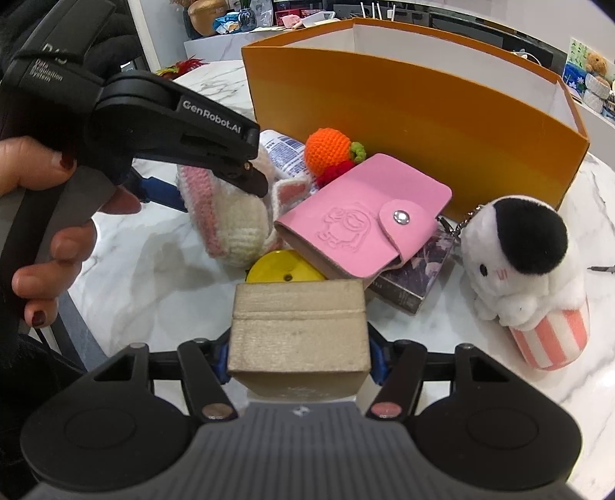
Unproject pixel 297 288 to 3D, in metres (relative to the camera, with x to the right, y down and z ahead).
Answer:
(-0.005, 0.009, 0.107)

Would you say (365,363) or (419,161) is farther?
(419,161)

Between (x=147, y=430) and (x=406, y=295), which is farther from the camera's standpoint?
(x=406, y=295)

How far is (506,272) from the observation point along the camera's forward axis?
10.5 centimetres

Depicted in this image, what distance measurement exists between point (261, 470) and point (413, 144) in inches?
7.28

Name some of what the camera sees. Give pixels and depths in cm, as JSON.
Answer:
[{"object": "plush keychain", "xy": [527, 265], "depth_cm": 9.3}, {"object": "orange box", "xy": [404, 104], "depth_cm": 14.7}, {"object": "crocheted bunny", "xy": [231, 215], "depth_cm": 15.3}, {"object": "pink snap-button wallet", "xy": [365, 223], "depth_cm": 14.2}, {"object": "yellow disc", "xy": [283, 265], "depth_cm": 15.2}, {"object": "dark card box", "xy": [419, 277], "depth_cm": 14.4}]

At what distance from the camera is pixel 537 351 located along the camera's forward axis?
0.349 ft

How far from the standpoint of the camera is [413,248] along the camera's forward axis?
13.4 centimetres

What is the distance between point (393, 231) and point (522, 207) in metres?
0.064

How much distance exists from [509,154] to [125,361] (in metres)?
0.206

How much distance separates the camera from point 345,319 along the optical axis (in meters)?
0.100

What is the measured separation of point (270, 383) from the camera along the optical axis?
0.098 meters

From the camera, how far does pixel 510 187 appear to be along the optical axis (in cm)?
14.1

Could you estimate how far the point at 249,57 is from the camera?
0.601 feet

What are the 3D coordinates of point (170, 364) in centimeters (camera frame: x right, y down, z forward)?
(-4.6, 3.2, 8.0)

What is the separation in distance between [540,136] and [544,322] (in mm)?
98

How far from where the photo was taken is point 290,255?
15.4 cm

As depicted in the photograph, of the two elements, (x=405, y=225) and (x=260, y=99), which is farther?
(x=260, y=99)
